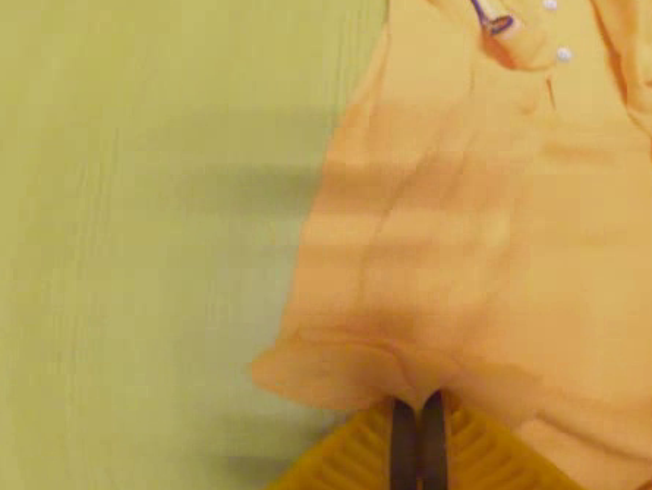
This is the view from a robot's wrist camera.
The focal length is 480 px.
<question>What depth does the camera see point (616, 162) at? Tell me briefly.</question>
<answer>Depth: 7.8 inches.</answer>
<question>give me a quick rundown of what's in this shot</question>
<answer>A gripper with ridged yellow fingers and dark tips is at the bottom edge of an orange buttoned garment spread on a greenish surface.</answer>
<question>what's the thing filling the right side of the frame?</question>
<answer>It's an orange piece of clothing with small white buttons, lying flat.</answer>
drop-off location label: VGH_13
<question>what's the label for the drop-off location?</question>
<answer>The drop-off location label is VGH_13.</answer>
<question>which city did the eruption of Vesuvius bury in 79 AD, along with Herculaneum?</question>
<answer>It buried Pompeii.</answer>
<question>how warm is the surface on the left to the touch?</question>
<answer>I can't tell its temperature from a photo.</answer>
<question>From the camera, how far is point (614, 122)? Tell me briefly.</question>
<answer>Estimated at 8.0 inches.</answer>
<question>Find the depth of point (515, 97). Tell me briefly.</question>
<answer>Depth: 8.1 inches.</answer>
<question>How far into the scene is the point at pixel (95, 217), counting from the camera? Tell me briefly.</question>
<answer>I'd say 9.1 inches.</answer>
